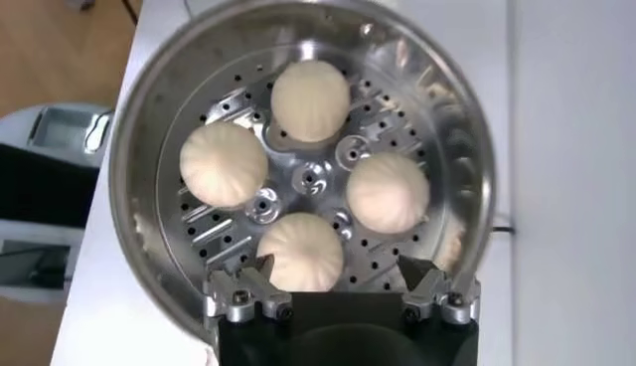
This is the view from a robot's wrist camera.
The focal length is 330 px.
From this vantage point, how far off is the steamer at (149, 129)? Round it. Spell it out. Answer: Twenty-eight centimetres.
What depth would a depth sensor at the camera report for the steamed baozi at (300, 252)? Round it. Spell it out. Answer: Twenty-six centimetres.
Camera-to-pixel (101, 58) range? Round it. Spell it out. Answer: One hundred twenty-two centimetres.
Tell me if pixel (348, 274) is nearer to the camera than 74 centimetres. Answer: Yes.
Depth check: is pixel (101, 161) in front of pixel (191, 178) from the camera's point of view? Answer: No.
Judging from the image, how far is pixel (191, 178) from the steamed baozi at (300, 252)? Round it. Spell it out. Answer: Eleven centimetres.
